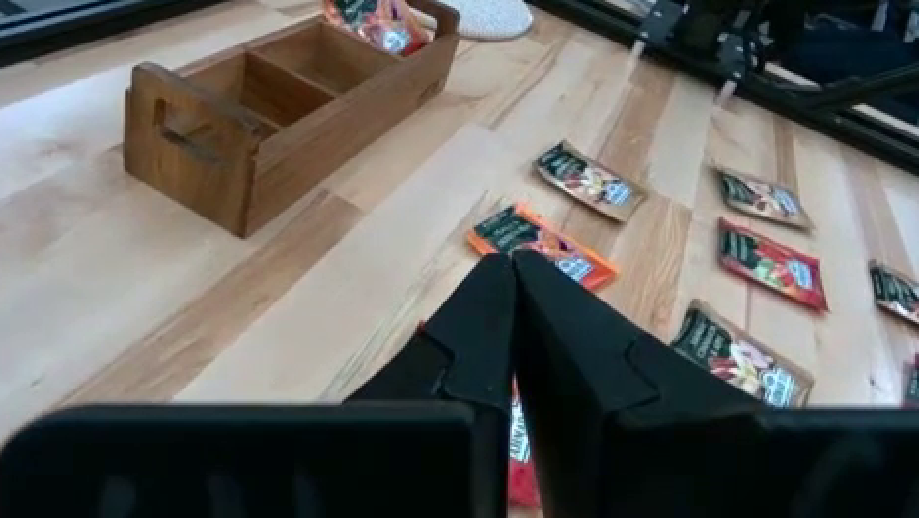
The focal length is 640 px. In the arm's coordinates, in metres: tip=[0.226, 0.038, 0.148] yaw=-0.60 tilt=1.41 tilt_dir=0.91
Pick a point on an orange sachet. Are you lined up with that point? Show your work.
Orange sachet: at (370, 8)
Going straight down, the gripper lands: below the image
Error right in the image ≈ -0.051 m
Error up in the image ≈ 0.364 m
Image right, in the arm's axes = (cos(yaw), sin(yaw)) = (cos(-0.60), sin(-0.60)) = (0.825, -0.565)
Image up, in the arm's axes = (-sin(yaw), cos(yaw)) = (0.565, 0.825)
Move = error right × image right + error up × image up = -0.051 × (0.825, -0.565) + 0.364 × (0.565, 0.825) = (0.164, 0.329) m
Target = tip + move = (0.226, 0.038) + (0.164, 0.329) = (0.390, 0.367) m
Length of the move = √(0.164² + 0.329²) = 0.368 m
Lined up (within 0.02 m)? 0.368 ≥ 0.02, so no
